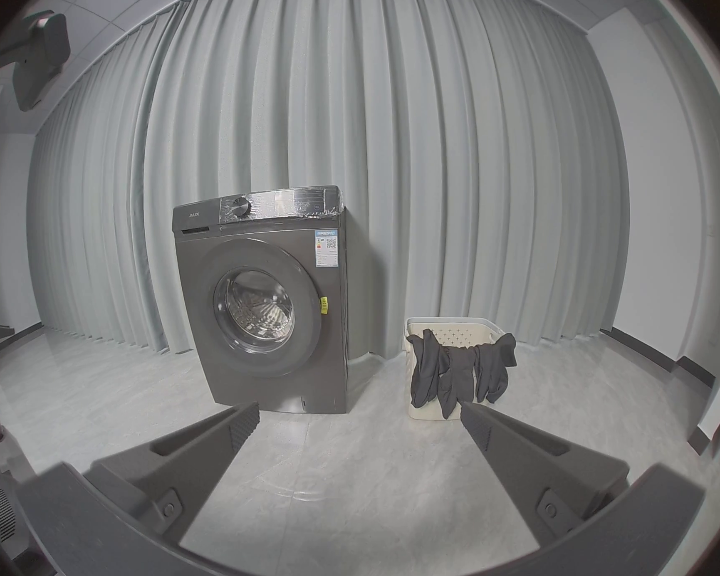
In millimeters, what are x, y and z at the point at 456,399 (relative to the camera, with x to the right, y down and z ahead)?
(323, 371, 635)

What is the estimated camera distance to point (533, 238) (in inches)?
41.63

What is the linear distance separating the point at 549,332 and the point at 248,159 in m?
2.208

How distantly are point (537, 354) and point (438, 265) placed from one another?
936 millimetres

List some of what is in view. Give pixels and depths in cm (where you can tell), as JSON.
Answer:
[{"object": "dark skirting", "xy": [645, 351]}, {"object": "clothes", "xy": [458, 367], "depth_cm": 61.4}]

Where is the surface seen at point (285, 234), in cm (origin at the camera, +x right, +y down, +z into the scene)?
(-22.2, -16.0, 61.5)

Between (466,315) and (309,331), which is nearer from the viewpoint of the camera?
(309,331)

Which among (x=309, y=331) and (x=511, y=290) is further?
(x=511, y=290)

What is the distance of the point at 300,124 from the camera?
0.944 meters

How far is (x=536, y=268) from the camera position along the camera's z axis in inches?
44.55

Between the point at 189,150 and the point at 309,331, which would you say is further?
the point at 189,150

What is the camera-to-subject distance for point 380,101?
87.8 centimetres

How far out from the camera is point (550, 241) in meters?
1.048

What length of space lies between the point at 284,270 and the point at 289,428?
0.603m

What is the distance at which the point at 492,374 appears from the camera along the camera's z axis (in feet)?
2.023

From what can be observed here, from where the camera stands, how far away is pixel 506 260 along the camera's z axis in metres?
1.128

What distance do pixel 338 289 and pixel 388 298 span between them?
49.1 centimetres

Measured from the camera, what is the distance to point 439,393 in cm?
66.9
